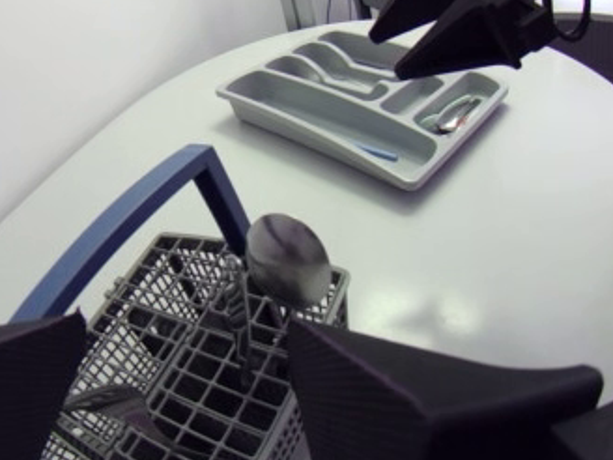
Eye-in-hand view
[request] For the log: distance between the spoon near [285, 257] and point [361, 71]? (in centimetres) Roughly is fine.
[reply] ~56 cm.
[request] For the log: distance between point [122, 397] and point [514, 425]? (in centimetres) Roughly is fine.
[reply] ~16 cm.
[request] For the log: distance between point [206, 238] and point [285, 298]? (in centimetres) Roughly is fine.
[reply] ~12 cm.
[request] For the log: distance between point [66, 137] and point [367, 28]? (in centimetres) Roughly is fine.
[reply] ~67 cm.
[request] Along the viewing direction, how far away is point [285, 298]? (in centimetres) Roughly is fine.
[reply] ~19 cm.
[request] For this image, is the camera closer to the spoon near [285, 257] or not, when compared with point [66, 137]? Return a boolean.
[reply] True
